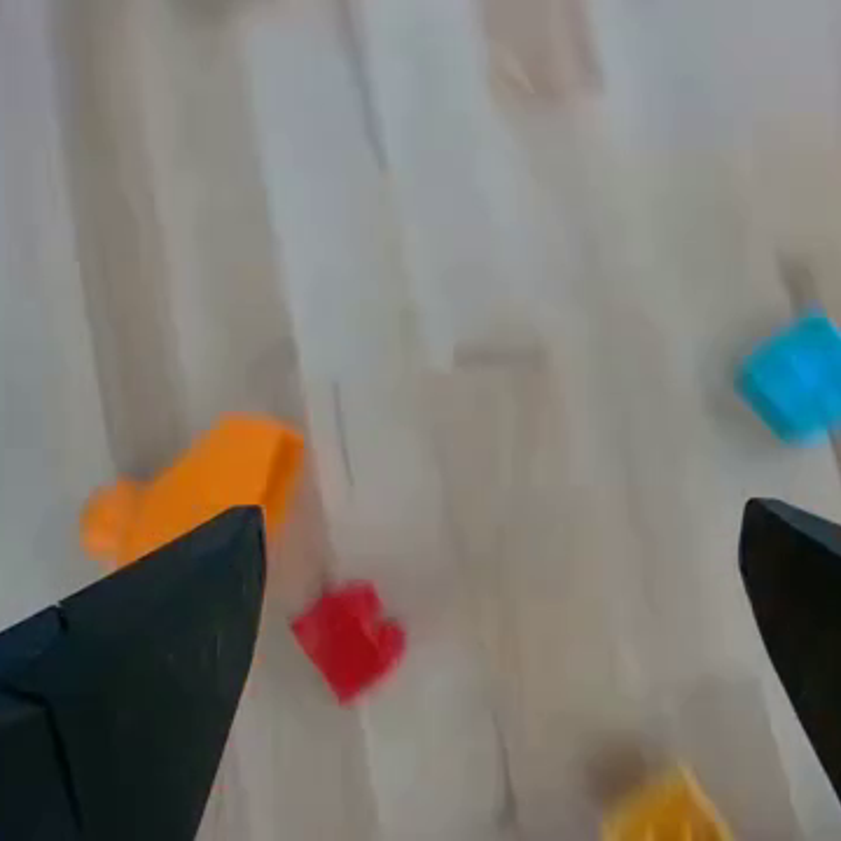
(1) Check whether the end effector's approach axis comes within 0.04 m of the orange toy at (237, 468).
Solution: no
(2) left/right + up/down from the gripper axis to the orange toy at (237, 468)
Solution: left 0.079 m, down 0.045 m
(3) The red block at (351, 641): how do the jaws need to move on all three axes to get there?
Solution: left 0.041 m, down 0.090 m, forward 0.099 m
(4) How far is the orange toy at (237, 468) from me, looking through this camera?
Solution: approx. 0.244 m
